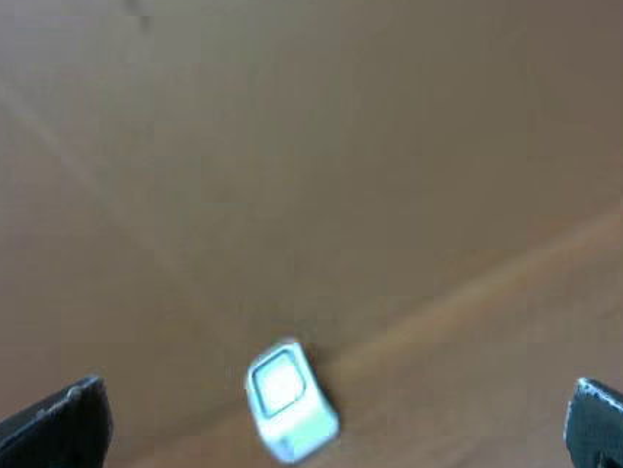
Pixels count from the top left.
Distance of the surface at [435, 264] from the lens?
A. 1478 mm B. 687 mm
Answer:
B
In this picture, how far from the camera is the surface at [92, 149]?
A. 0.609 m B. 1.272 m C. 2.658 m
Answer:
A
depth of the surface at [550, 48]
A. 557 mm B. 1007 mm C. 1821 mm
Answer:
A
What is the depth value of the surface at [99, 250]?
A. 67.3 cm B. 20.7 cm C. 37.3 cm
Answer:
A
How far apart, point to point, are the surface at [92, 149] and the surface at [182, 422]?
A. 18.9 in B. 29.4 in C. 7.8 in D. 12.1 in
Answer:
A
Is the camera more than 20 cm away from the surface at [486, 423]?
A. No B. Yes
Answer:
B
